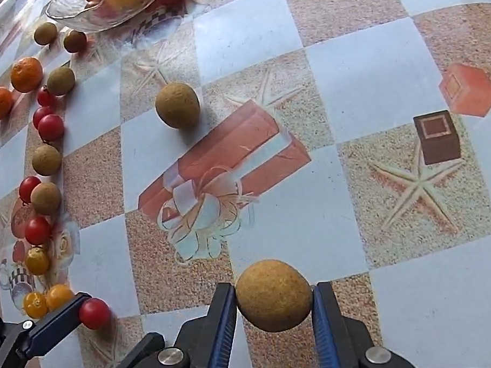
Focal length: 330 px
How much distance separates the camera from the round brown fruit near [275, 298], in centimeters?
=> 11 centimeters
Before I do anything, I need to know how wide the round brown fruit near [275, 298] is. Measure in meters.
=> 0.03 meters
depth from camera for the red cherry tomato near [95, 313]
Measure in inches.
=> 7 inches
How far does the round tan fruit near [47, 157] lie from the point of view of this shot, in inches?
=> 8 inches
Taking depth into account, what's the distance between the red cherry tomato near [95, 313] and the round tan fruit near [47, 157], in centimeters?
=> 12 centimeters
